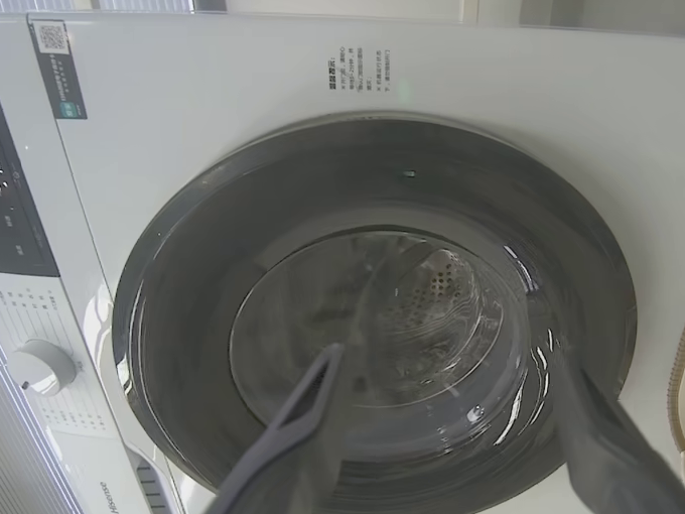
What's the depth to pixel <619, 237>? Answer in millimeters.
~420 mm

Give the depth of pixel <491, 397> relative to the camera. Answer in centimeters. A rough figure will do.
~52 cm

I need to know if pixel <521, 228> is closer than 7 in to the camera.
Nope

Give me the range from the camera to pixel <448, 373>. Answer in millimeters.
~543 mm

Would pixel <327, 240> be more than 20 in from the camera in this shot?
Nope

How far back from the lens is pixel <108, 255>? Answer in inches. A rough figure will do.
~18 in

